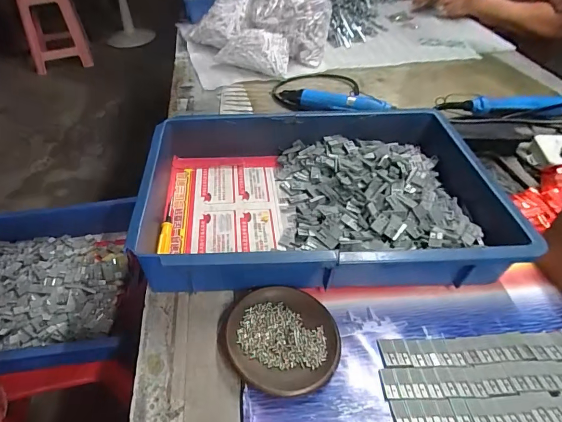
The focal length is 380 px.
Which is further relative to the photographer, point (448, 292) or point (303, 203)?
point (303, 203)

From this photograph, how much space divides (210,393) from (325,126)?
1.352ft

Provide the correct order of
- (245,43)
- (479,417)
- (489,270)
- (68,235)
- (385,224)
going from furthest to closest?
1. (245,43)
2. (68,235)
3. (385,224)
4. (489,270)
5. (479,417)

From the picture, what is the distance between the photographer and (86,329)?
546 mm

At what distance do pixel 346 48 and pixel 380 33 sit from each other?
107 millimetres

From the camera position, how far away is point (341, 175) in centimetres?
54.4

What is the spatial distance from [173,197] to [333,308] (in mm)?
273

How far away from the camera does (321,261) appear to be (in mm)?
385

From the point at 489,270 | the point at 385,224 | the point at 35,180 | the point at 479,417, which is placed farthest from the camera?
the point at 35,180

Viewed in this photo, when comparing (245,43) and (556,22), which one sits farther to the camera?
(556,22)

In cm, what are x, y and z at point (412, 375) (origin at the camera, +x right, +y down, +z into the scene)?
(12.4, 15.8, 38.5)

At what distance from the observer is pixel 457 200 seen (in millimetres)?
531

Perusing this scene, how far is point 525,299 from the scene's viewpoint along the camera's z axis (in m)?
0.46

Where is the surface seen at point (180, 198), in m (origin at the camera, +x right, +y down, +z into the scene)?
(-0.148, -0.018, 0.537)

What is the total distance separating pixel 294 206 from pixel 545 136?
0.44 meters

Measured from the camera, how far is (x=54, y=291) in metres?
0.58

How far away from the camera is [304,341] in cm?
39.4

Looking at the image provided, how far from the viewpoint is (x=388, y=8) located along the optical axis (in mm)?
1199

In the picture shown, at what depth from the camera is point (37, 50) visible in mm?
2251

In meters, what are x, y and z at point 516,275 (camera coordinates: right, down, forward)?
(0.272, 0.076, 0.482)

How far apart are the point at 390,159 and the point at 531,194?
0.18 metres

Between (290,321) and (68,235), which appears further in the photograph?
(68,235)

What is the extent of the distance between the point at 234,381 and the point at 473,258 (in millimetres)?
265
